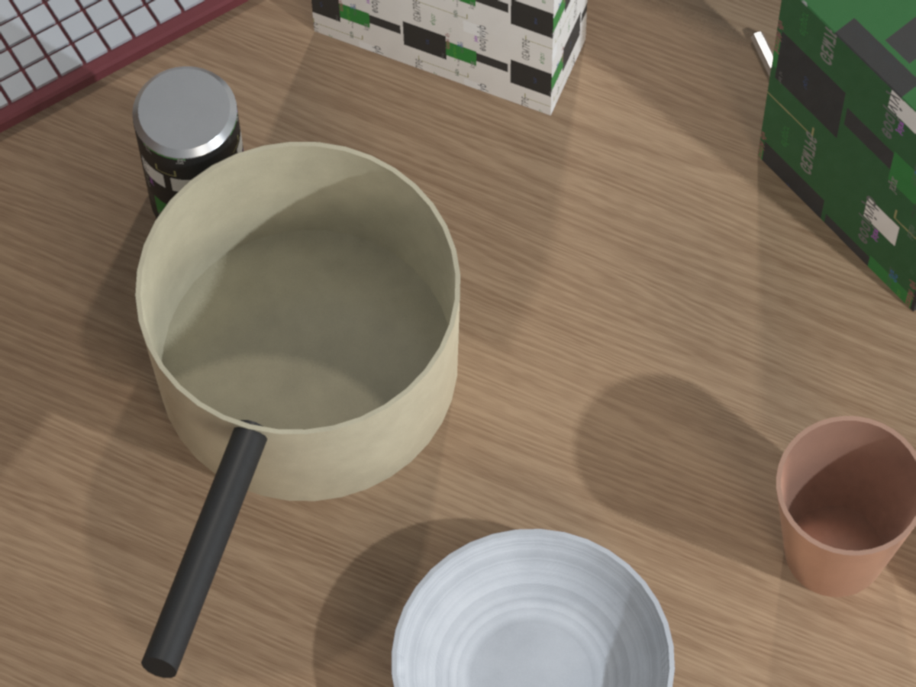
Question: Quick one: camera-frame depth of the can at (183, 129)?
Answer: Estimated at 2.03 metres.

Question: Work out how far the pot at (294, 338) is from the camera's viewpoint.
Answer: The camera is 2.10 metres from the pot at (294, 338).

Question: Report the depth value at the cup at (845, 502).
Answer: Its depth is about 2.04 metres.

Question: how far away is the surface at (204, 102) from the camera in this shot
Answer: 2.04 metres from the camera.

